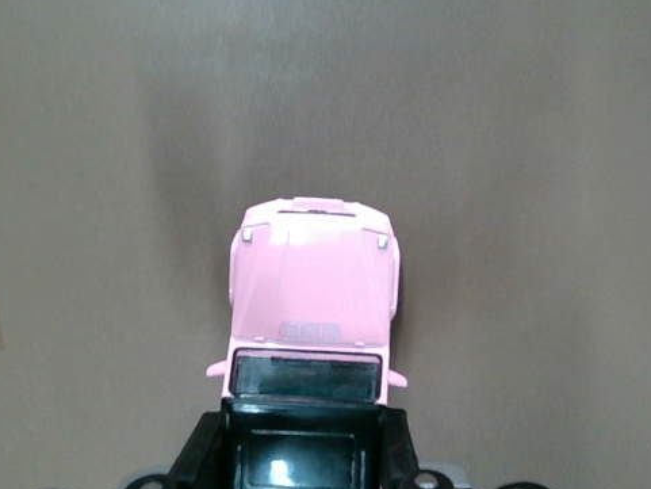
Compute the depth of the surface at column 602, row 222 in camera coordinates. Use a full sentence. Measured from the camera, the surface at column 602, row 222 is 7.0 inches away.
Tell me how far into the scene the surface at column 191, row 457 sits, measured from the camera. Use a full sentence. The distance between the lens and the surface at column 191, row 457 is 5.3 inches.
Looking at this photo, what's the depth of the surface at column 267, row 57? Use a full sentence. From the viewpoint of this photo, the surface at column 267, row 57 is 6.8 inches away.
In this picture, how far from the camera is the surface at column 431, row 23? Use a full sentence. The distance from the camera to the surface at column 431, row 23 is 6.7 inches.
